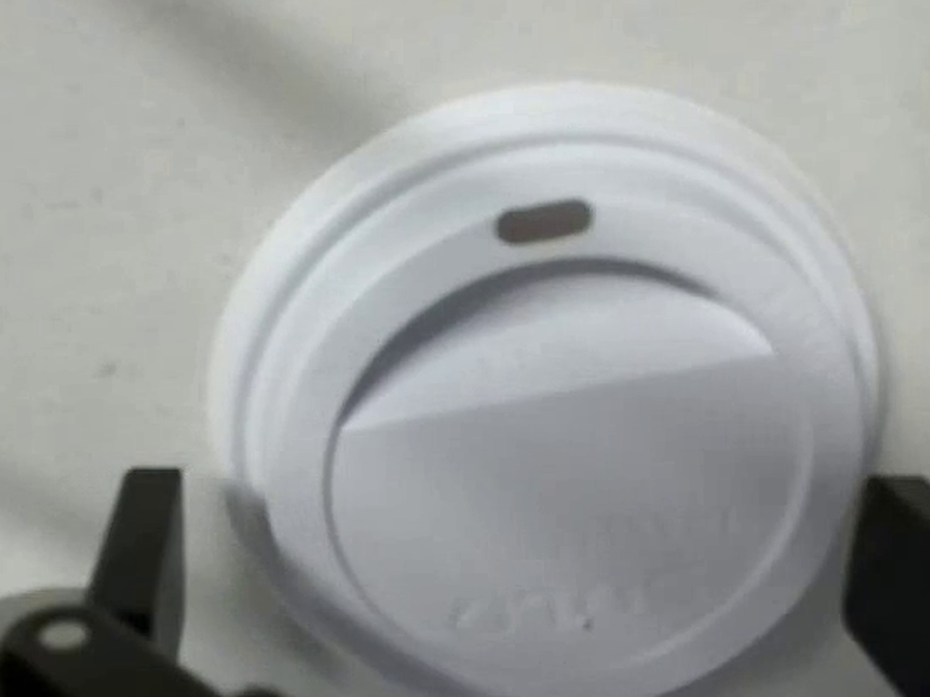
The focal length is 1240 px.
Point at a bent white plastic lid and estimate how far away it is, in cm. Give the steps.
Position in the image: (546, 368)
Edge pixels: (236, 522), (854, 284)
Span in the image = √((854 - 236)² + (522 - 284)²) = 662 px
Real span ≈ 8.6 cm
Distance from the camera = focal length · real span / span in the image = 1240 · 8.6 / 662 = 16.1 cm
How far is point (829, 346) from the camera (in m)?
0.156
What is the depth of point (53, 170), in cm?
15.3
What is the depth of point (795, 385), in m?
0.159
